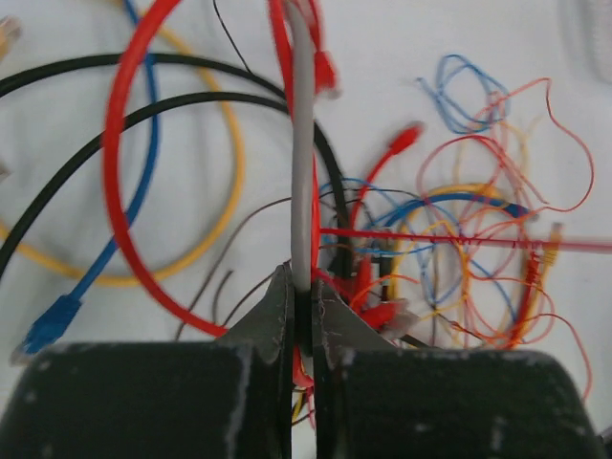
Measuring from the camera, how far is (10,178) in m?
0.205

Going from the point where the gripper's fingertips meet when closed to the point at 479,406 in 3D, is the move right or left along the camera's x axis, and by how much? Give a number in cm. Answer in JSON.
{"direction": "right", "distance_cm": 1.6}

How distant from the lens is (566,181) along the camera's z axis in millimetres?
417

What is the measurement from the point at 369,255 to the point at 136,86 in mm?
195

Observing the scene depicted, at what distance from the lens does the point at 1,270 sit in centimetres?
19.0

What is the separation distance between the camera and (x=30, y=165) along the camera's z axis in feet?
0.686

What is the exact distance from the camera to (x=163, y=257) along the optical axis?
9.21 inches

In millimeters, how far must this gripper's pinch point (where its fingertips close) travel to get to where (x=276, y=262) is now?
118

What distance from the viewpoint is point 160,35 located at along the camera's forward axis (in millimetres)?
246

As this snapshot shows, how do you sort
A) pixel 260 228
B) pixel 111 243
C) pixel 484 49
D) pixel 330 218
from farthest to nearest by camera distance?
pixel 484 49, pixel 330 218, pixel 260 228, pixel 111 243

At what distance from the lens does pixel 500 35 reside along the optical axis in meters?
0.392

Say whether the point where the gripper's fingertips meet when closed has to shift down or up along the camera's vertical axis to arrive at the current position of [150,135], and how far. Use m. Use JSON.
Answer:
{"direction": "up", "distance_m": 0.073}

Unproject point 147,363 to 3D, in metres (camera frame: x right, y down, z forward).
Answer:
(-0.015, 0.012, 0.033)

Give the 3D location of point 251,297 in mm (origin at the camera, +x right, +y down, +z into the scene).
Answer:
(-40, 45, 255)

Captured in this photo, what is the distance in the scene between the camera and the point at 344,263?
26.7cm

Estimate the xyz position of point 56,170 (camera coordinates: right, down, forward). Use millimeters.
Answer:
(-146, -36, 215)

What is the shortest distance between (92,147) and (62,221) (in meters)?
0.048

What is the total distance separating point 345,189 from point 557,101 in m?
0.309

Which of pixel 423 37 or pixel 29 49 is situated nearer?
pixel 29 49

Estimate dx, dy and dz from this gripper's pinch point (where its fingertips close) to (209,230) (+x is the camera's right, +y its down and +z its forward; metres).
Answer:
(-0.064, -0.019, 0.098)

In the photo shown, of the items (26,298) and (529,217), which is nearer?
(26,298)

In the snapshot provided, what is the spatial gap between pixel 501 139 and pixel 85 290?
0.384 meters

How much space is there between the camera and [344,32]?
1.012 feet

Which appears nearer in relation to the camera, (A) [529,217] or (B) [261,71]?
(B) [261,71]

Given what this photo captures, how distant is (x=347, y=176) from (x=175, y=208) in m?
0.133

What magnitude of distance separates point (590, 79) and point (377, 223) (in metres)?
0.375

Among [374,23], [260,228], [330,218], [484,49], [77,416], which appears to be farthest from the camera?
[484,49]
